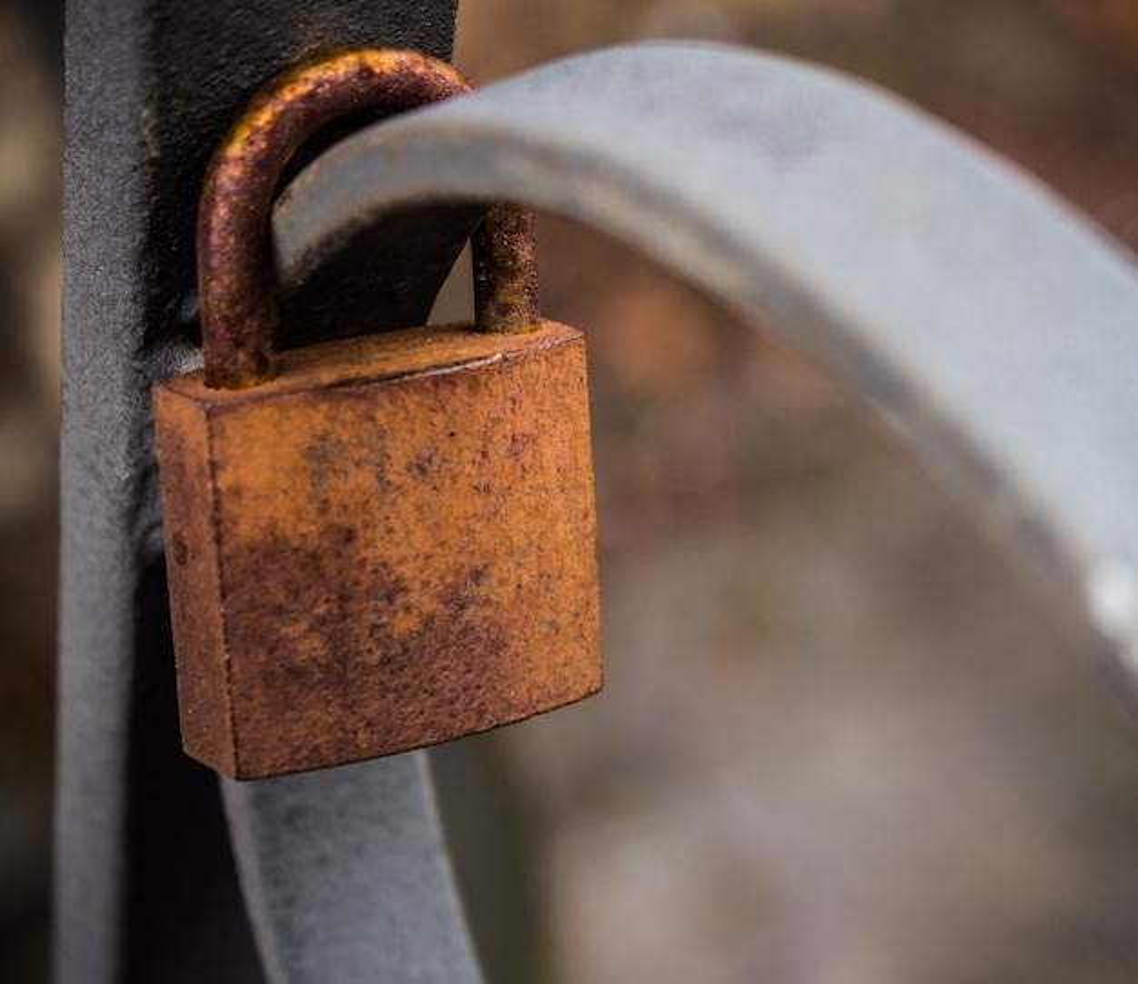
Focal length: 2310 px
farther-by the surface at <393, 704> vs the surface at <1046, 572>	7.5 centimeters
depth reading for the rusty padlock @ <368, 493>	21.4 centimeters
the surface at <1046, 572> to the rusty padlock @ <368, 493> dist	8.4 centimeters
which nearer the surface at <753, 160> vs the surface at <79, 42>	The surface at <753, 160>
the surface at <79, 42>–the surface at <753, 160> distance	7.9 centimeters
